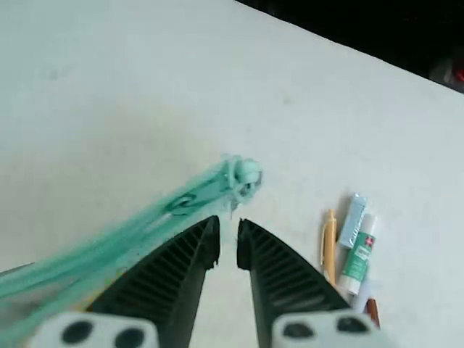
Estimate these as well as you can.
The real-world length of the glue stick near (355, 270) comes to approximately 3.3 in.
The distance between the camera and the glue stick near (355, 270) comes out to 12.6 in.
